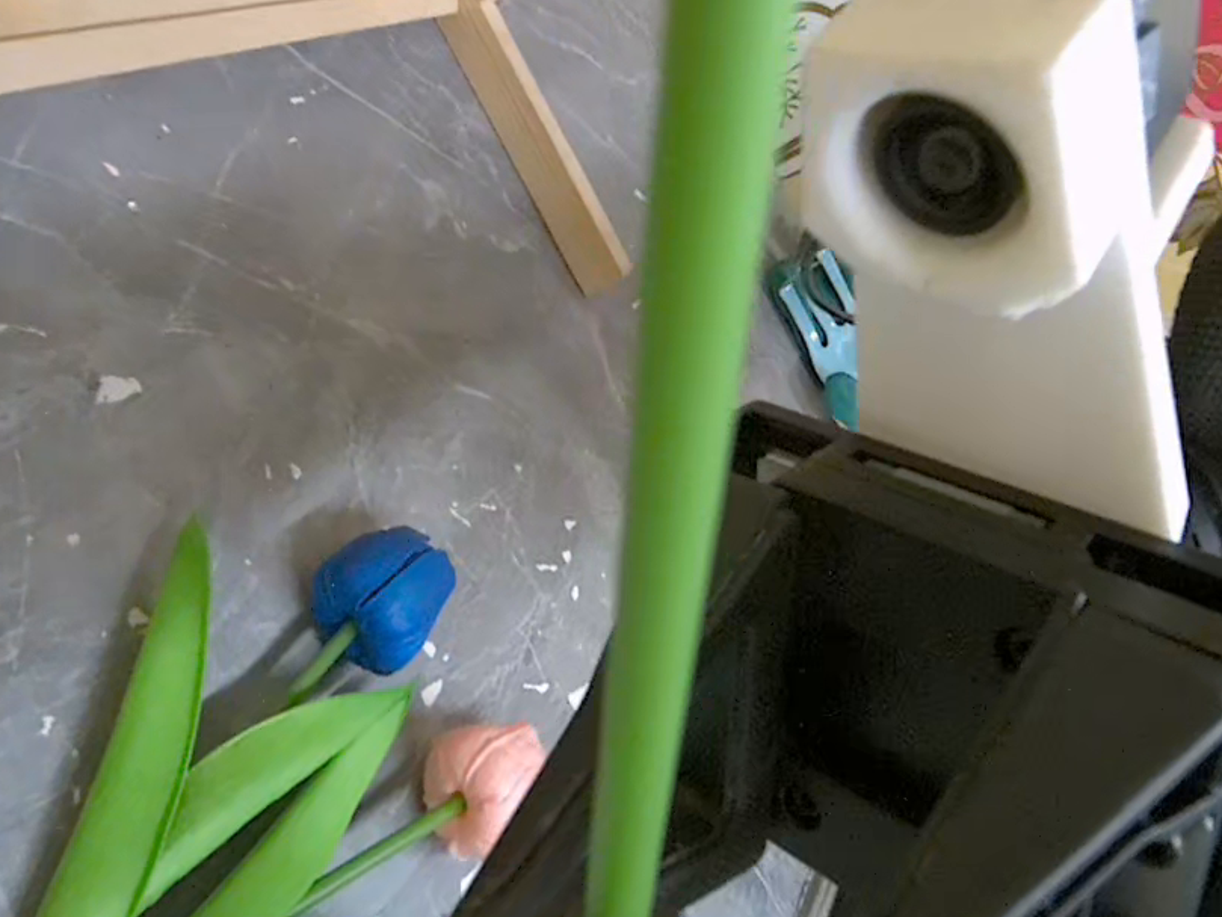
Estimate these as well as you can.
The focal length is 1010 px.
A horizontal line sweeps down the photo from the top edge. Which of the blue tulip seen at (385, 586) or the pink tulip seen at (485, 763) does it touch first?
the blue tulip
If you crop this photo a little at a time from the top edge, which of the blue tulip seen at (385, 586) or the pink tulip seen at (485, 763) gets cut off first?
the blue tulip
